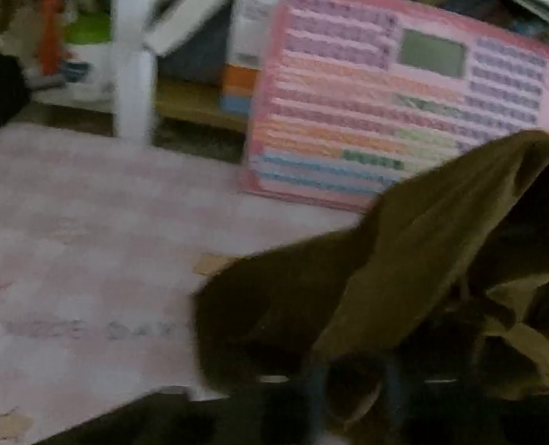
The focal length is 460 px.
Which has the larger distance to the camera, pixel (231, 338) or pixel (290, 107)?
Pixel (290, 107).
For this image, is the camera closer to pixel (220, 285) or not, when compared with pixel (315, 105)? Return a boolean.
True
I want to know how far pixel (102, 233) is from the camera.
Roughly 38.8 centimetres.
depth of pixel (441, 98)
Roughly 42.3 centimetres.
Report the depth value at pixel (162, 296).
Roughly 34.0 centimetres.
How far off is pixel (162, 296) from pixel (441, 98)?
Roughly 31.5 centimetres.
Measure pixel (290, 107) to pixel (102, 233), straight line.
Roughly 20.8 centimetres.
